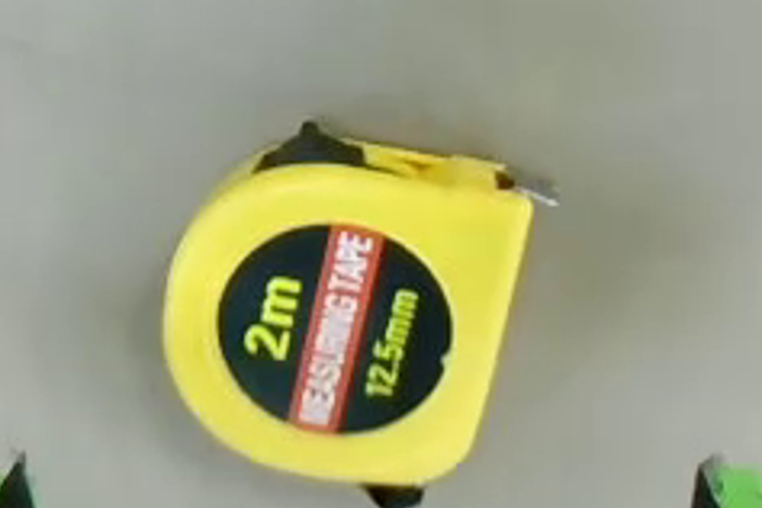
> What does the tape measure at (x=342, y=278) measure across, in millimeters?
55 millimeters
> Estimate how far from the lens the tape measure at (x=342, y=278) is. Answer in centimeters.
18.8 centimeters
